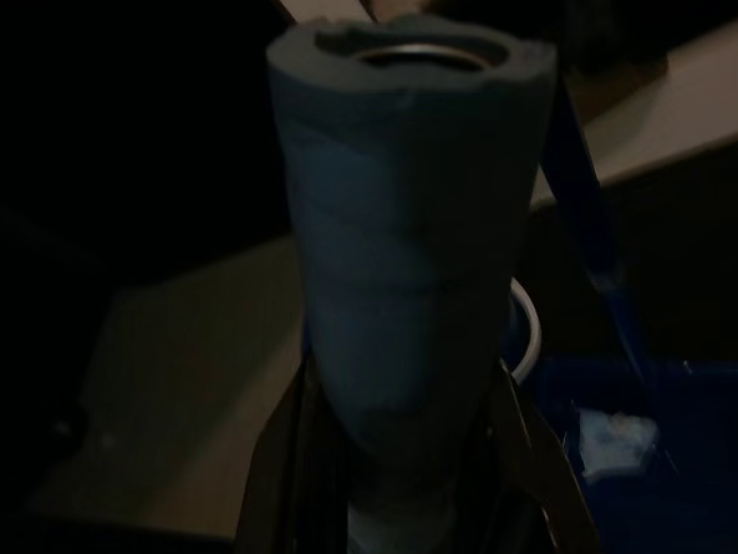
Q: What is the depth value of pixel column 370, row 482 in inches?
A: 3 inches
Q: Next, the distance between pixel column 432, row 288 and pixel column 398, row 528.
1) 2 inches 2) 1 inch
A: 1)
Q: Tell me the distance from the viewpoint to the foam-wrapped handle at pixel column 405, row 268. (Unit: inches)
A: 2 inches
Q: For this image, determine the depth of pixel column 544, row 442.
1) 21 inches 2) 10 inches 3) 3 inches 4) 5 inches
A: 3)
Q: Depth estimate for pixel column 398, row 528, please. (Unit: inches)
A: 3 inches
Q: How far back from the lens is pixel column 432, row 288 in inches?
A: 2 inches
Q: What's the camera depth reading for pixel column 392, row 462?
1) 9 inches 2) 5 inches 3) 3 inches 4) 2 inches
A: 3)
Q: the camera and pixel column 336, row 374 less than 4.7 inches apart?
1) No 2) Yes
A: 2)
